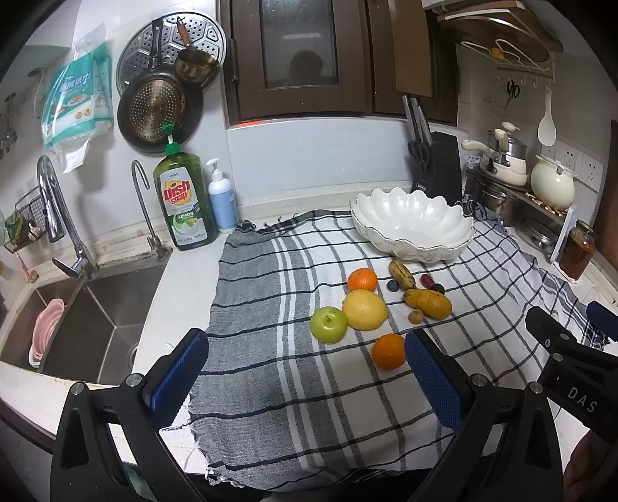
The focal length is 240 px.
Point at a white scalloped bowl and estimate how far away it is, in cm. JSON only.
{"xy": [413, 225], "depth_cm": 54.1}
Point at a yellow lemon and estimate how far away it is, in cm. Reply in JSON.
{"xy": [365, 311], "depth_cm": 29.1}
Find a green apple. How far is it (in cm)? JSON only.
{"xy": [329, 323], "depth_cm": 28.4}
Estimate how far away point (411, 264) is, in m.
0.43
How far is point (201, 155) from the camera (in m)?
0.50
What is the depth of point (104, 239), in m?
0.54
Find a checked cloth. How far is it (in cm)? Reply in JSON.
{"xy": [288, 412], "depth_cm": 22.8}
